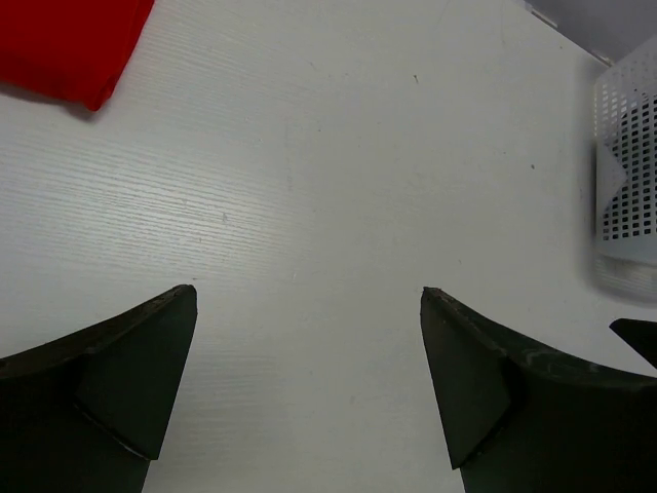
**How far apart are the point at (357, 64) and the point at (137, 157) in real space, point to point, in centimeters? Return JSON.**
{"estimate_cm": 22.6}

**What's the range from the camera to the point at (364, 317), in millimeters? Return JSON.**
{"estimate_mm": 366}

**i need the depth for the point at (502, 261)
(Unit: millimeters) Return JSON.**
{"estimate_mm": 466}

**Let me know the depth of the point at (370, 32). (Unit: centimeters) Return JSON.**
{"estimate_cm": 39.7}

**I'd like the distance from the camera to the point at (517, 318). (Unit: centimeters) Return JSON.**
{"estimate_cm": 47.2}

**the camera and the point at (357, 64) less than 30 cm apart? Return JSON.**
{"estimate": false}

